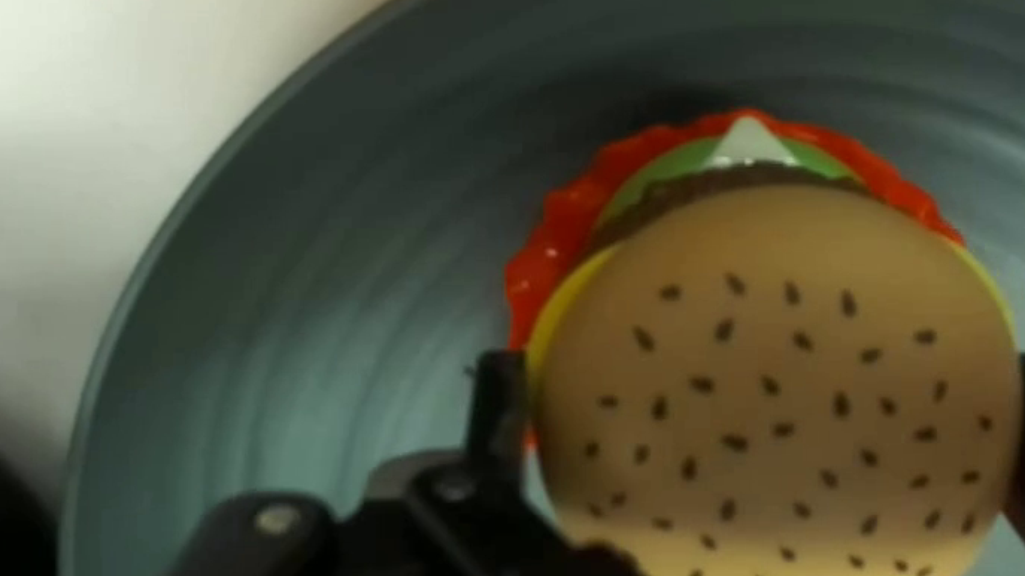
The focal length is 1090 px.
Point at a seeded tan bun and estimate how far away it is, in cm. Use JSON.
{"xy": [776, 415], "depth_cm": 13.6}
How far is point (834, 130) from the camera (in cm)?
17.6
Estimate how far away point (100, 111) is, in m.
0.197
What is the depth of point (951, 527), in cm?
14.1
